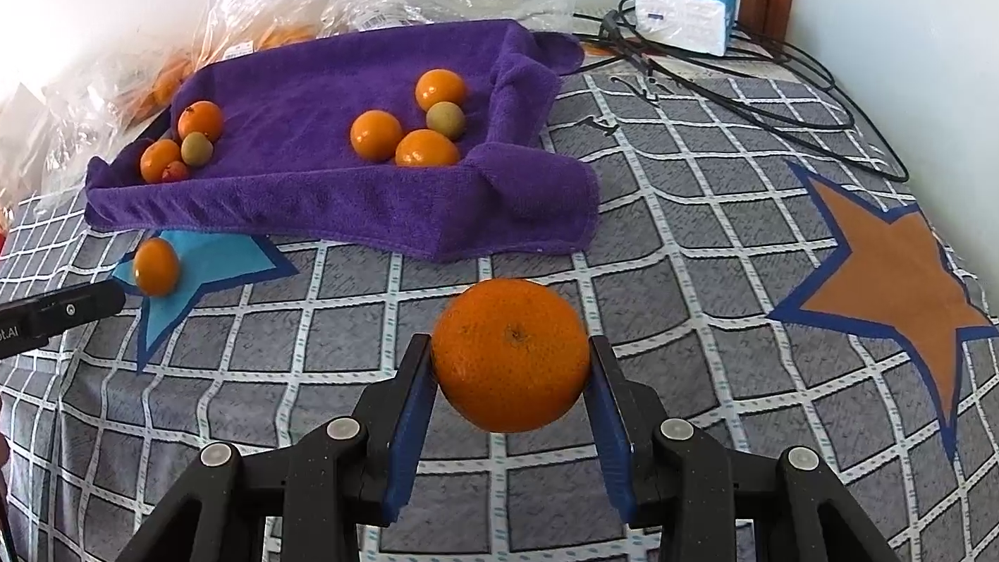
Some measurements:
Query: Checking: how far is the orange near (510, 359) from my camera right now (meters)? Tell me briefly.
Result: In this image, the depth of the orange near (510, 359) is roughly 0.098 meters.
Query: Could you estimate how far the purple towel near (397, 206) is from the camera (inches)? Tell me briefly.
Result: The range from the camera to the purple towel near (397, 206) is 7.7 inches.
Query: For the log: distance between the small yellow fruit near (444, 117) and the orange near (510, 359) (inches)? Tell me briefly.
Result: distance from the small yellow fruit near (444, 117) to the orange near (510, 359) is roughly 7.4 inches
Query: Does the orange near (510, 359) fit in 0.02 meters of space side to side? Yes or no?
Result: no
